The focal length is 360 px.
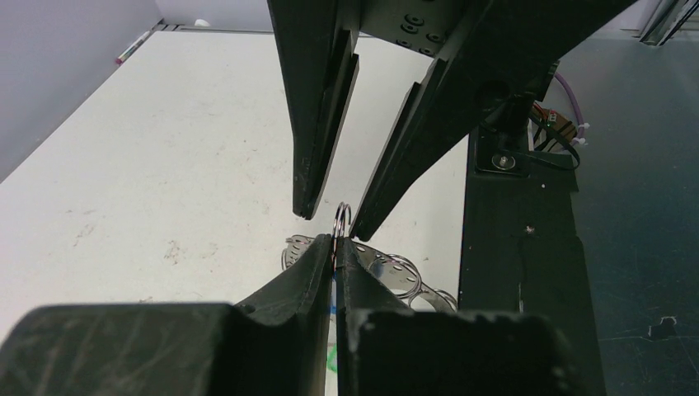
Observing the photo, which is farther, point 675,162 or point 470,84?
point 675,162

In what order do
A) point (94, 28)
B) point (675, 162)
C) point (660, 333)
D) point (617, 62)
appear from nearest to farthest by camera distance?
point (660, 333), point (675, 162), point (617, 62), point (94, 28)

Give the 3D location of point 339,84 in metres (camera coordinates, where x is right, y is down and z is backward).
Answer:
(-0.002, -0.035, -0.105)

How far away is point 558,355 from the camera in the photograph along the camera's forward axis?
1.19 inches

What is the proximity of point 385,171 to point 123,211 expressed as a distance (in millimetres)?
507

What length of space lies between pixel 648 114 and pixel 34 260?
0.886 meters

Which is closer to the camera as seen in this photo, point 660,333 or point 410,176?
point 410,176

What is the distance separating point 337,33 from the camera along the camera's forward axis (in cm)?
9.2

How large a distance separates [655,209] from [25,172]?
0.908m

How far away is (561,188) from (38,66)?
87.5 centimetres

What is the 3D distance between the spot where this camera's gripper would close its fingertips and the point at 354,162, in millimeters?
373

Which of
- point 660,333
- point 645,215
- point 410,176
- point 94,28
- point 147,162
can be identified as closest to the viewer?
point 410,176

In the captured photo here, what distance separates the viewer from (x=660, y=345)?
13.32 inches

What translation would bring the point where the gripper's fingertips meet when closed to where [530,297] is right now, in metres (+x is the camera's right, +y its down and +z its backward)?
(0.198, 0.083, -0.224)

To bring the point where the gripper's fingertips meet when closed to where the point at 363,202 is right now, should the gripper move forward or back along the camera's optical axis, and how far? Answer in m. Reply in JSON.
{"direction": "back", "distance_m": 0.018}

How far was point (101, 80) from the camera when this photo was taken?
2.422 feet

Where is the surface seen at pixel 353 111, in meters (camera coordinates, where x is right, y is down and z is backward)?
(0.009, -0.148, -0.584)

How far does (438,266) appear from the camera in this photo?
409 millimetres

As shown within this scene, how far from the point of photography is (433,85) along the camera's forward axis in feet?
0.309

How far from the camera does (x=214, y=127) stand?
59.3 cm

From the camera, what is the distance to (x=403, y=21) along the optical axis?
0.117 meters

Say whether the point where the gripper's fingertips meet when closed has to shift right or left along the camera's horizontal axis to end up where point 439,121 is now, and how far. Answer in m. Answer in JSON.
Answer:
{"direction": "right", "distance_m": 0.031}

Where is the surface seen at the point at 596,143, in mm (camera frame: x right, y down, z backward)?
(349, -82, -495)

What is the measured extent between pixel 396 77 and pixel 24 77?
647 mm

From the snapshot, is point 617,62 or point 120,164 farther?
point 617,62

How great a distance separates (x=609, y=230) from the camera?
414 millimetres

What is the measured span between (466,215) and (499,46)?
1.267 feet
